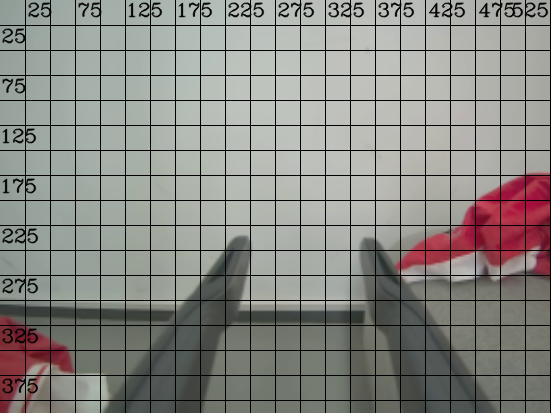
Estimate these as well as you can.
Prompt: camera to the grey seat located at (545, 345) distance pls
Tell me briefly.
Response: I'd say 193 mm.

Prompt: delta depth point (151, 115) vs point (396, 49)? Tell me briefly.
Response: Point (151, 115) sits 107 mm further back.

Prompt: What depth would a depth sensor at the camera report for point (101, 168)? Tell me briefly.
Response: Maybe 600 mm.

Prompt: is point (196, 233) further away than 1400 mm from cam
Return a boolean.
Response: False

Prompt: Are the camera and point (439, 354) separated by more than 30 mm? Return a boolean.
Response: True

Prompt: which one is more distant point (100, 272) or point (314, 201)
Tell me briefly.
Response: The more distant is point (100, 272).

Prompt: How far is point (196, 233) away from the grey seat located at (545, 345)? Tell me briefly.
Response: ~592 mm

